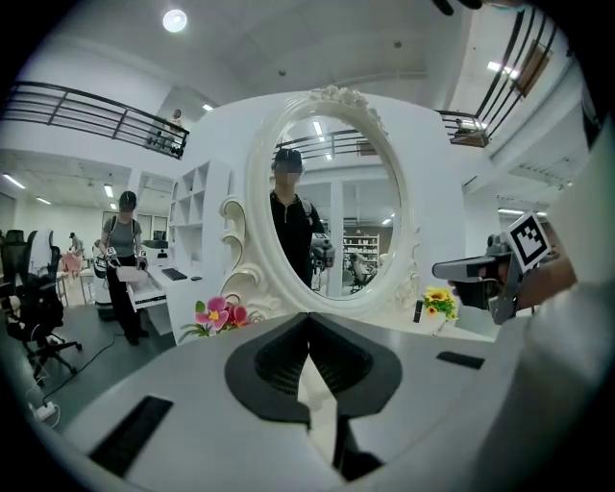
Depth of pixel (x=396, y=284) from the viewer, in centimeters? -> approximately 42.2 cm
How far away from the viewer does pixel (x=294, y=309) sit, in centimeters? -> approximately 28.6 cm
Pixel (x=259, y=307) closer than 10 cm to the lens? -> no
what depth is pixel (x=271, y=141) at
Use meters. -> approximately 0.267 m
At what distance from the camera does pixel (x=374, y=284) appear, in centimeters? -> approximately 42.4 cm
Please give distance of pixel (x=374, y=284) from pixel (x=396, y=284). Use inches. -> approximately 3.2 in
